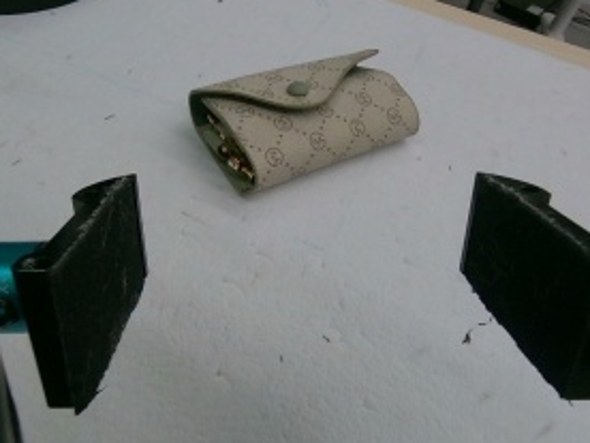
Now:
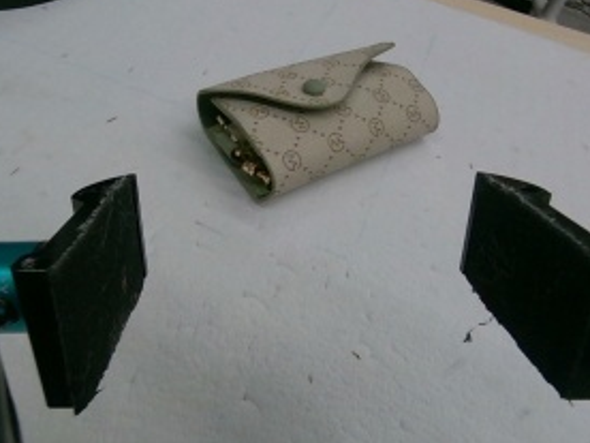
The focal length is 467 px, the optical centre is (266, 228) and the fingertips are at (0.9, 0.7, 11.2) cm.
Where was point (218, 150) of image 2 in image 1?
[207, 147]
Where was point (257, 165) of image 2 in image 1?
[241, 161]
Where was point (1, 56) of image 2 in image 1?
[9, 57]
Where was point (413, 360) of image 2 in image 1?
[381, 345]
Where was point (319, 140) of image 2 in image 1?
[301, 138]
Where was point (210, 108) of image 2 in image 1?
[201, 107]
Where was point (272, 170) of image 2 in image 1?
[255, 165]
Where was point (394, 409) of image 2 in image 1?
[359, 389]
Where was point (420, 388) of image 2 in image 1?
[385, 370]
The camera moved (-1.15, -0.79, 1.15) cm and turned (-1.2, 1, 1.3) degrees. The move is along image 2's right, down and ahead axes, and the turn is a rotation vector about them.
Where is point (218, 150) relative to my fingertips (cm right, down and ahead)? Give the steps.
Same point in image 1: (207, 147)
Lens distortion: small
Corrected for the turn = (207, 147) rotated by (1.2, -1, -1.3) degrees = (197, 138)
Parallax in x = 197 - 218 = -21 px
Pixels from centre = 197 - 266 = -69 px
Depth = (focal length · move right - pixels from centre · move ahead) / parallax = (467 · (-1.15) - (-69) · 1.15) / (-21) = (-537.05 - (-79.35)) / (-21) = -457.7 / (-21) = 21.8 cm
Right of the camera = (x - centre x) · depth / focal length = (218 - 266) · 21.8 / 467 = -2.2 cm
Down from the camera = (y - centre y) · depth / focal length = (150 - 228) · 21.8 / 467 = -3.6 cm
From the fingertips = (right, down, depth) - fingertips = (-2.2, -3.6, 21.8) - (0.9, 0.7, 11.2) = (-3.1, -4.3, 10.6) cm
Between the fingers? no
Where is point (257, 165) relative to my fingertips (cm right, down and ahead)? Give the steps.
Same point in image 1: (241, 161)
Lens distortion: small
Corrected for the turn = (241, 161) rotated by (1.2, -1, -1.3) degrees = (231, 152)
Parallax in x = 231 - 257 = -26 px
Pixels from centre = 231 - 266 = -35 px
Depth = (focal length · move right - pixels from centre · move ahead) / parallax = (467 · (-1.15) - (-35) · 1.15) / (-26) = (-537.05 - (-40.25)) / (-26) = -496.8 / (-26) = 19.1 cm
Right of the camera = (x - centre x) · depth / focal length = (257 - 266) · 19.1 / 467 = -0.4 cm
Down from the camera = (y - centre y) · depth / focal length = (165 - 228) · 19.1 / 467 = -2.6 cm
From the fingertips = (right, down, depth) - fingertips = (-0.4, -2.6, 19.1) - (0.9, 0.7, 11.2) = (-1.3, -3.3, 7.9) cm
Between the fingers? no
